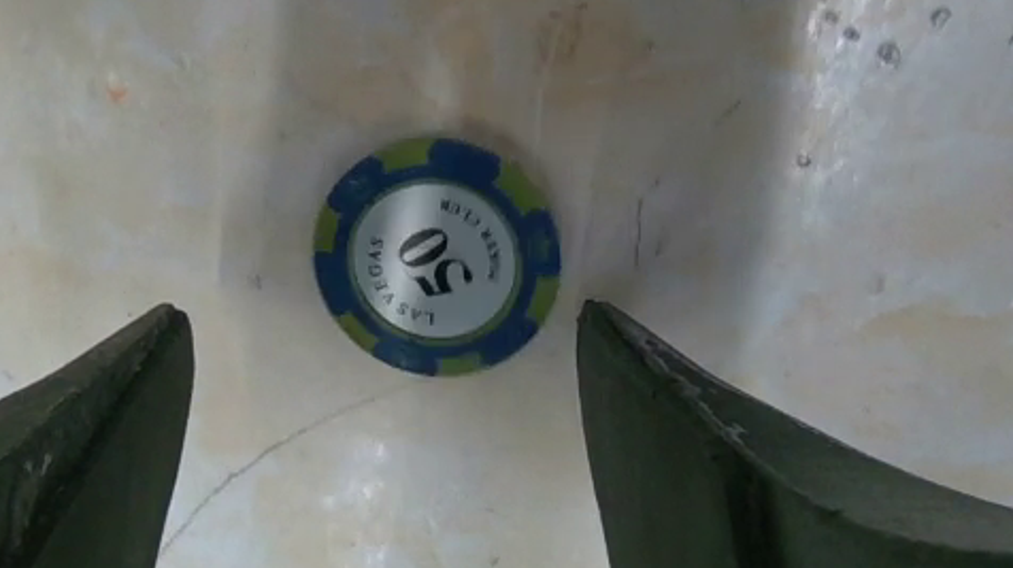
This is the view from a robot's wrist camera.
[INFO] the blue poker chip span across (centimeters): 4.0
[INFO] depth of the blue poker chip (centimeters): 14.9
